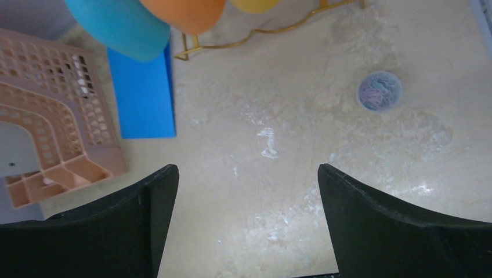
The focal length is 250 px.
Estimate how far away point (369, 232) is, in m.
0.087
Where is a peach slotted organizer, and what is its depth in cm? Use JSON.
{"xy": [51, 98], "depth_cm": 50.6}
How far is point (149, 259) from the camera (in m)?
0.107
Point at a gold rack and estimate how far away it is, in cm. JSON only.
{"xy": [181, 56], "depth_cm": 52.8}
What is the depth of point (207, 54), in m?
0.506
